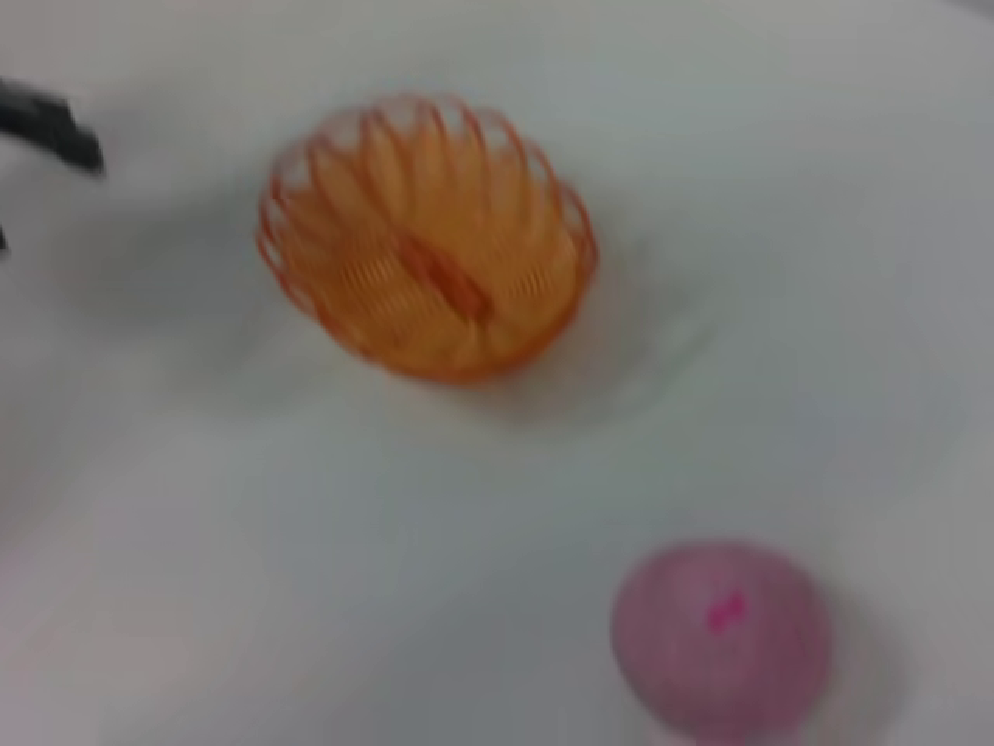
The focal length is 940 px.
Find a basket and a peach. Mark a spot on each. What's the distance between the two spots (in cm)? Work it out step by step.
Basket: pixel (427, 238), depth ≈ 45.0 cm
Peach: pixel (722, 634), depth ≈ 28.6 cm
Offset in the image plane ≈ 17.7 cm
Depth offset = 45.0 − 28.6 = 16.4 cm
Distance = √(offset in the image plane² + depth offset²) = √(17.7² + 16.4²) = 24.1 cm
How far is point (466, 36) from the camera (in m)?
0.54
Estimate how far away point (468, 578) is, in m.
0.36
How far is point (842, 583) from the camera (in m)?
0.32
